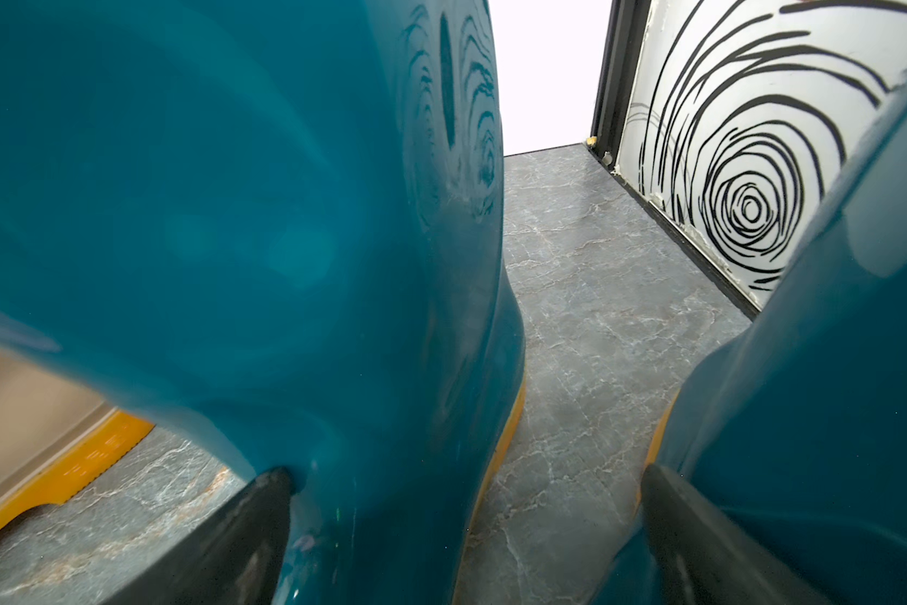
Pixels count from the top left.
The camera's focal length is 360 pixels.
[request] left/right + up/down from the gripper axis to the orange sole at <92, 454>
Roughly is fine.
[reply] Left by 21 cm, down by 8 cm.
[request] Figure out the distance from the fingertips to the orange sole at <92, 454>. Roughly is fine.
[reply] 24 cm.
